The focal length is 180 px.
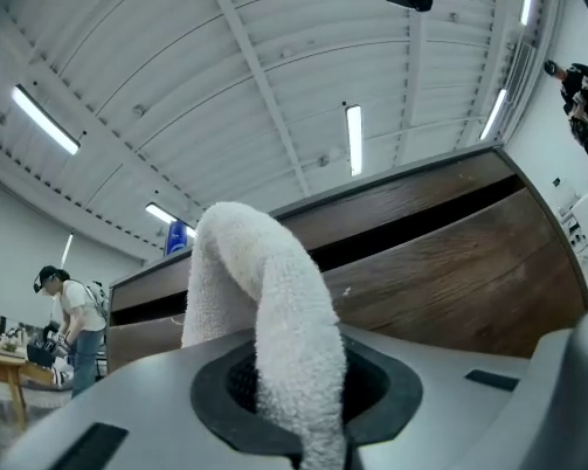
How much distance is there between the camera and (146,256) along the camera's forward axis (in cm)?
383.1

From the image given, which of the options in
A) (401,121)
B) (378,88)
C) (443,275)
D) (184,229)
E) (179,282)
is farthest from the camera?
(401,121)

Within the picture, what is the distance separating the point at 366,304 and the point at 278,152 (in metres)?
2.943

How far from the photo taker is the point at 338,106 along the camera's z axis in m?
2.205

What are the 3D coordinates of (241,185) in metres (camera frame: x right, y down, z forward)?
(-0.978, -0.922, 3.153)

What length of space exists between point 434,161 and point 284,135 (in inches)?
97.01

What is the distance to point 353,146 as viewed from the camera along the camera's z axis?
8.098ft

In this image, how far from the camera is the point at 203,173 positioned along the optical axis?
8.859ft

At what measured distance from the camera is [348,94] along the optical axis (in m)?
2.039

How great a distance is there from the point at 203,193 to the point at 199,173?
472 mm

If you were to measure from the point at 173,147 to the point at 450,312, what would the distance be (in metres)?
3.078

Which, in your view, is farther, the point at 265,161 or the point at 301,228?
the point at 265,161

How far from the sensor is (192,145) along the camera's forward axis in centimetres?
222.6

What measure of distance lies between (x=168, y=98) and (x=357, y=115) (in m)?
2.388

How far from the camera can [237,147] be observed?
97.45 inches

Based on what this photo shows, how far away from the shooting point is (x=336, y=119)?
2396 mm

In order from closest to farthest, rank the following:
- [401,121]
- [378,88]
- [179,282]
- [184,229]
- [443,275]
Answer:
[443,275], [179,282], [184,229], [378,88], [401,121]

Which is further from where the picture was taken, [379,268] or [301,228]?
[301,228]

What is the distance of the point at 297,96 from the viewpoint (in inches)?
78.19

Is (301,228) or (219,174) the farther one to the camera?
(219,174)

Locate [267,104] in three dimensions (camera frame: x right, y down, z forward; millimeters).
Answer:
(-336, -1561, 1830)

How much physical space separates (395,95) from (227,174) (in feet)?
10.004

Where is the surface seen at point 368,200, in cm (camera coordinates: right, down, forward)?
(8.7, -4.1, 19.4)
